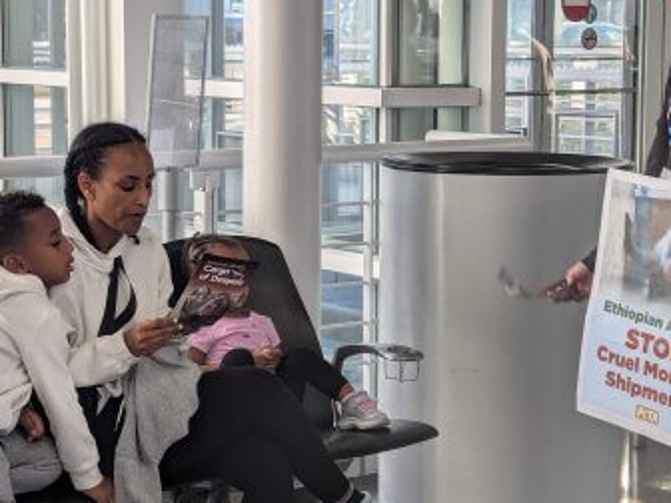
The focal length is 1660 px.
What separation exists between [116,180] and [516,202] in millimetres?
1213

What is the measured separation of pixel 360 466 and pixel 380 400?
486 mm

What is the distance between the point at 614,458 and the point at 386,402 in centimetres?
65

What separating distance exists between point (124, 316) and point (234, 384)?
0.93ft

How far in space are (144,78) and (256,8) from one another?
99 centimetres

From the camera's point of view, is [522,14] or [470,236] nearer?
[470,236]

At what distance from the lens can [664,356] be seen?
3.43 metres

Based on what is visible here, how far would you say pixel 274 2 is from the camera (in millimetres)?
4446

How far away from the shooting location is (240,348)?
3952 mm

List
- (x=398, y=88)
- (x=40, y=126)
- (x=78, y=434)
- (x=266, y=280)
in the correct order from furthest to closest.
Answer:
(x=40, y=126)
(x=398, y=88)
(x=266, y=280)
(x=78, y=434)

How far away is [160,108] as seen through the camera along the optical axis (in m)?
4.40

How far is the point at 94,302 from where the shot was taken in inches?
140

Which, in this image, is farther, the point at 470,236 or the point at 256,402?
the point at 470,236

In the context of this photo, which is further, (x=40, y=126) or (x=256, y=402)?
(x=40, y=126)

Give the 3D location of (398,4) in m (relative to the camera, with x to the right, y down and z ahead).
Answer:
(0.23, -0.90, 6.03)

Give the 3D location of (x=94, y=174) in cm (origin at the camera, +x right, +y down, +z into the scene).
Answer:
(-52, -17, 360)

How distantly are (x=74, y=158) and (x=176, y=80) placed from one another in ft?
2.75

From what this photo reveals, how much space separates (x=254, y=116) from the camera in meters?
4.49

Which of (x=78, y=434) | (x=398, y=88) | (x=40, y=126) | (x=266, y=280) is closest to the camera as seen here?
(x=78, y=434)

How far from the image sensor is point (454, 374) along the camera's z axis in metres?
4.46

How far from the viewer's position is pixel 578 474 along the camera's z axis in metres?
4.50

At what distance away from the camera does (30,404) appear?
3.40 metres

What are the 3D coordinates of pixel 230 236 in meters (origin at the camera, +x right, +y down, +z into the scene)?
(-0.26, -0.04, 4.05)
